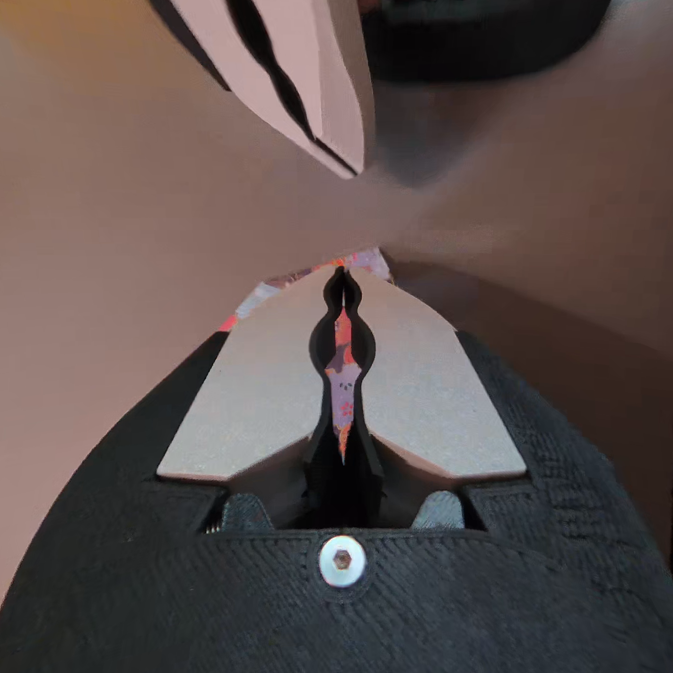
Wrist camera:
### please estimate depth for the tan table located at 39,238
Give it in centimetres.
about 22.1 centimetres

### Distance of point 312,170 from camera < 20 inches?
yes

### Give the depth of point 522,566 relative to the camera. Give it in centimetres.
about 5.1 centimetres

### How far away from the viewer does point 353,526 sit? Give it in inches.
about 5.8 inches

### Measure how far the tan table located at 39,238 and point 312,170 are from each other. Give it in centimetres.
about 16.8 centimetres

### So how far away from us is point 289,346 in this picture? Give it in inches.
about 3.6 inches

